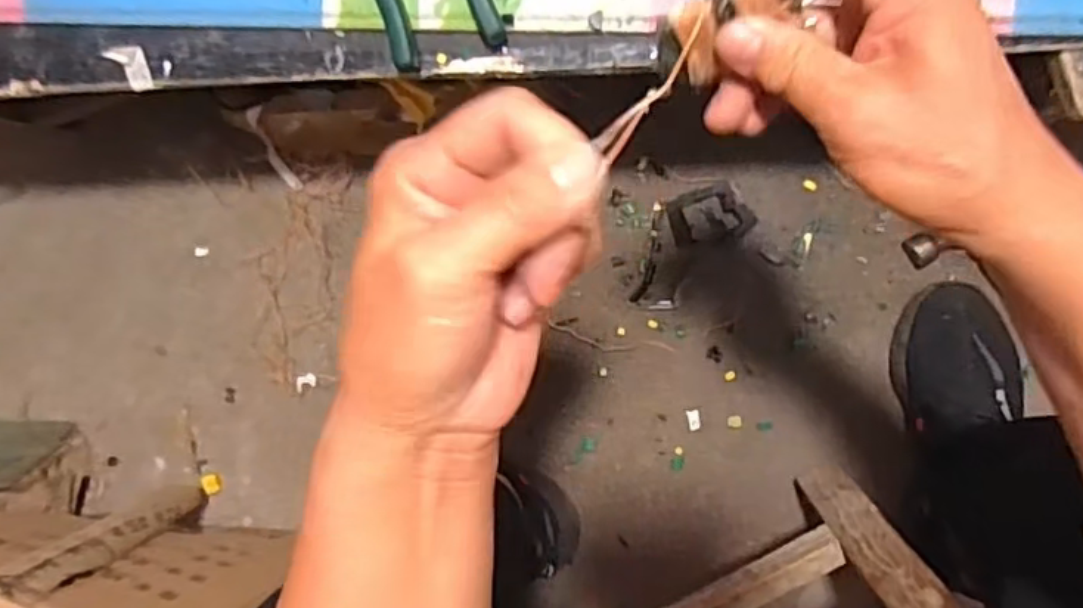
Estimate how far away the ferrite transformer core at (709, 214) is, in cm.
77.3
